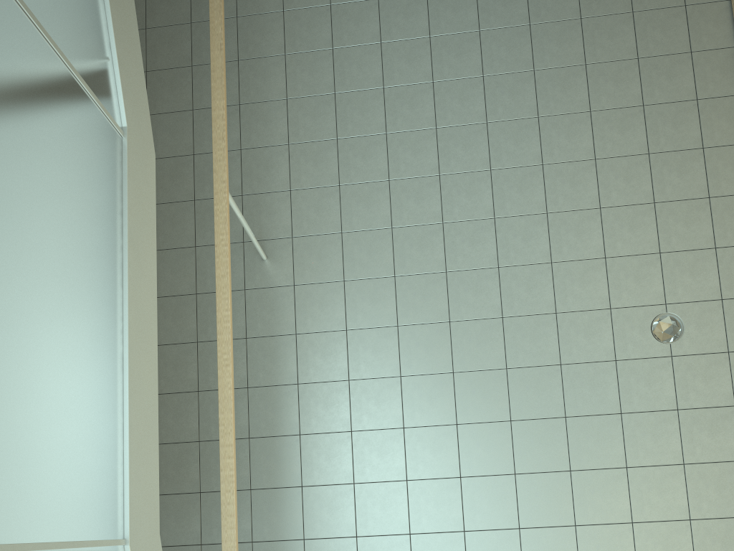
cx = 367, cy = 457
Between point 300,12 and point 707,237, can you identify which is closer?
point 707,237

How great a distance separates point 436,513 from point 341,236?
186 centimetres

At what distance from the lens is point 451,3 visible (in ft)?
13.2

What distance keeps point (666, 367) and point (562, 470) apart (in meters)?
0.87

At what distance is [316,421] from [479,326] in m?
1.16

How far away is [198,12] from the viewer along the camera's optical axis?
419cm

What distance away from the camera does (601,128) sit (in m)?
3.82

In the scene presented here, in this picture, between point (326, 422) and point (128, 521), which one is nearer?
point (128, 521)

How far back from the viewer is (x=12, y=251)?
5.29 ft

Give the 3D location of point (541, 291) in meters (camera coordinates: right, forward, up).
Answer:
(1.07, 3.74, 1.02)

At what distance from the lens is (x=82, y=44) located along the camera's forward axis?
204cm

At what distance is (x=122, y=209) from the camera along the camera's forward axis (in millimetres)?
2259

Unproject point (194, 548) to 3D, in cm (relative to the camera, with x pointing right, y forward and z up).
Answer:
(-107, 377, -56)

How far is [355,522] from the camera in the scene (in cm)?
369

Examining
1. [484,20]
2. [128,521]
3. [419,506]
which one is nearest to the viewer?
[128,521]

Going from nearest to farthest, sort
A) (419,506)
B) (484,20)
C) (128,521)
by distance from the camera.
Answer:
(128,521) → (419,506) → (484,20)

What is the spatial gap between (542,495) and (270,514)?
1642 millimetres

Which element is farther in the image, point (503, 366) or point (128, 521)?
point (503, 366)

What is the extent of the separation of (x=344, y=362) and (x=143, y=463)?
5.94 ft

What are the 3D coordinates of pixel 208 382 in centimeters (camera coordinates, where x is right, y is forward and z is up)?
(-101, 388, 48)

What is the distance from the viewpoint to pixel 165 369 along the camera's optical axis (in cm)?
392

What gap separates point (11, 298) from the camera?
1596 millimetres

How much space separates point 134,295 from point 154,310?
17 cm
